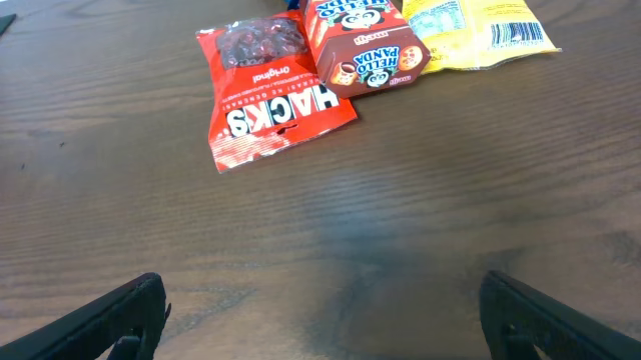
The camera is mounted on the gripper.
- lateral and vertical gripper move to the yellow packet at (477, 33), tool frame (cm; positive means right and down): 13, -7
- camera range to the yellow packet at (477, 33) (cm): 26
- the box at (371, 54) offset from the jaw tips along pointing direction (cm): 18
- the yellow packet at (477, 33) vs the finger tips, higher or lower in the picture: higher
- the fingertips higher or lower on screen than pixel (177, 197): lower
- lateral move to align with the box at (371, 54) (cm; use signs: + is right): 4
